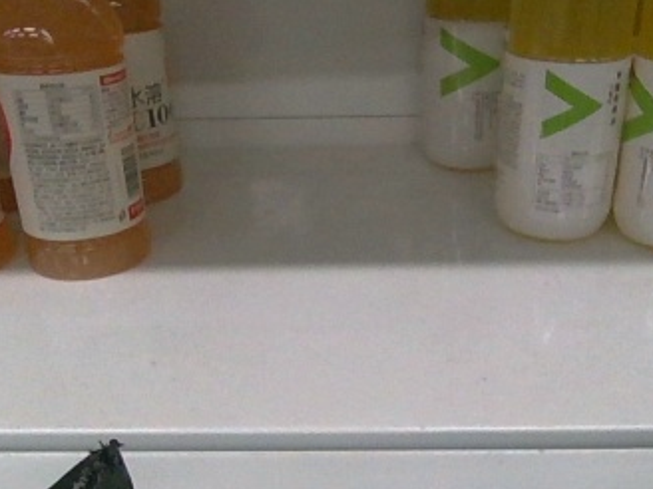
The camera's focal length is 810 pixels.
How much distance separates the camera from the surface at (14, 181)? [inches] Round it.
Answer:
16 in
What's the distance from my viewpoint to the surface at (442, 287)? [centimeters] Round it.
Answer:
40 cm
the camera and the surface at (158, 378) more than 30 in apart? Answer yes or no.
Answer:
no
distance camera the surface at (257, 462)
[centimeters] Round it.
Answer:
30 cm
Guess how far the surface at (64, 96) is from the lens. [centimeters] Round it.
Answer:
38 cm
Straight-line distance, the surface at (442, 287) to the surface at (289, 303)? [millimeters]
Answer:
77 mm
